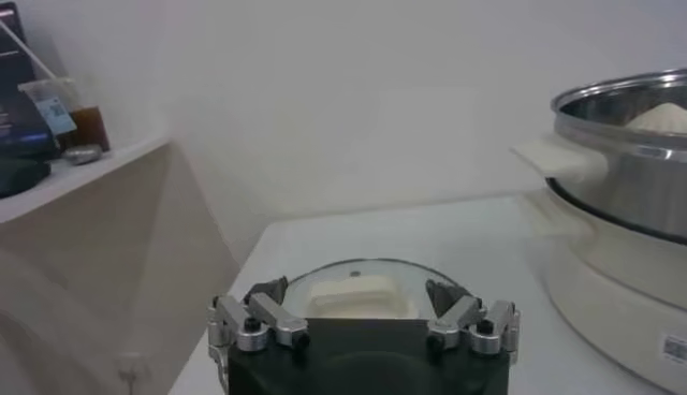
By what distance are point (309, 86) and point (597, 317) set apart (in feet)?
1.706

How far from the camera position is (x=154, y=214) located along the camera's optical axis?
756mm

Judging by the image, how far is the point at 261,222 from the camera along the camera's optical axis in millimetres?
732

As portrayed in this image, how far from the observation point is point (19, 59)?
609 mm

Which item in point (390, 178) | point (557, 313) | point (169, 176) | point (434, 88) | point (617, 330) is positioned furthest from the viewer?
point (169, 176)

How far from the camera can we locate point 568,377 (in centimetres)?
31.0

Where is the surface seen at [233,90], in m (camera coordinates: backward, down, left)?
(-0.639, -0.203, 0.199)

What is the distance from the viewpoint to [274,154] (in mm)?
675

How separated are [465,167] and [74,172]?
2.044 feet

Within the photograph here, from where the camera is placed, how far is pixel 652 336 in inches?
10.57

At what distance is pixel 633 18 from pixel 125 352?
1.279 m

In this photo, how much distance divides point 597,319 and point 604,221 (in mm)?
99

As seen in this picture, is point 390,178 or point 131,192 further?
point 131,192

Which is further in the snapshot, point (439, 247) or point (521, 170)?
point (521, 170)

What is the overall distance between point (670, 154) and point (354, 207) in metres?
0.505

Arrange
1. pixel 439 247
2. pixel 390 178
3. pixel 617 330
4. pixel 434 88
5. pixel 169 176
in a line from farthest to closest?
pixel 169 176 → pixel 390 178 → pixel 434 88 → pixel 439 247 → pixel 617 330

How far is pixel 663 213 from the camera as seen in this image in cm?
23.8

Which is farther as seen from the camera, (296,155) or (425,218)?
(296,155)

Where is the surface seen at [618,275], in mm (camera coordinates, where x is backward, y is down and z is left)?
(-278, 57, -218)

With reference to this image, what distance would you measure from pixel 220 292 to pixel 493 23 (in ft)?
2.490

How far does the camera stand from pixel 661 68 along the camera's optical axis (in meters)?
0.544

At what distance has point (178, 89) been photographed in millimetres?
650

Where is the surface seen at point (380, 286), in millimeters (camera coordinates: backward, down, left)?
(-388, 90, -40)
